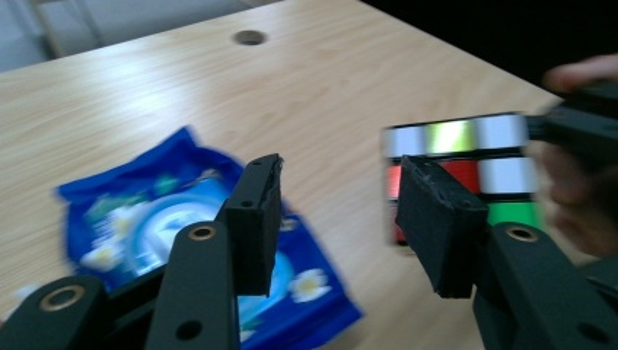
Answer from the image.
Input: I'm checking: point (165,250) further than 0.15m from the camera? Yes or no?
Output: Yes.
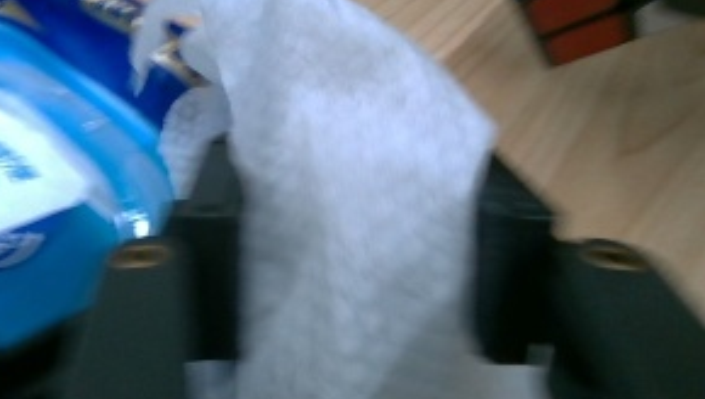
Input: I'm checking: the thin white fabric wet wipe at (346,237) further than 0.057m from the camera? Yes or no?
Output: Yes.
